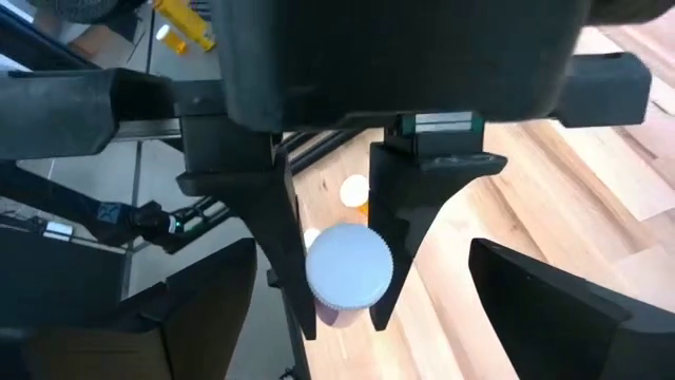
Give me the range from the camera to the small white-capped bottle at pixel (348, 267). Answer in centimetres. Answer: 10.7 centimetres
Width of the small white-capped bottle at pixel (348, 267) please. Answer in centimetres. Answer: 2.8 centimetres
